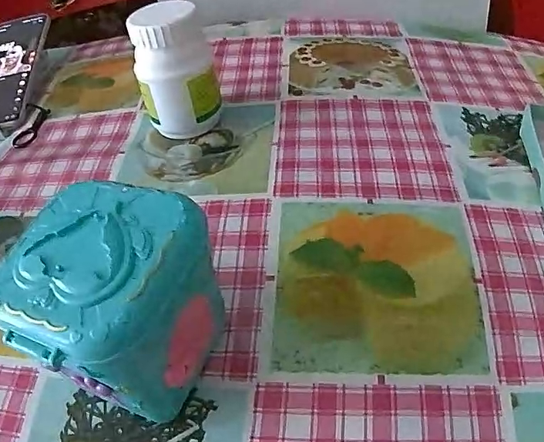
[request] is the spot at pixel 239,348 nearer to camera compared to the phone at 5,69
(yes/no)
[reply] yes
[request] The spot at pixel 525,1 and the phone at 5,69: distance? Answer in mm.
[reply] 630mm
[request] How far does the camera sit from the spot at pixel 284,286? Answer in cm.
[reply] 25.4cm
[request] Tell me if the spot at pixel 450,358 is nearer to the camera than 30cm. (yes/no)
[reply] yes
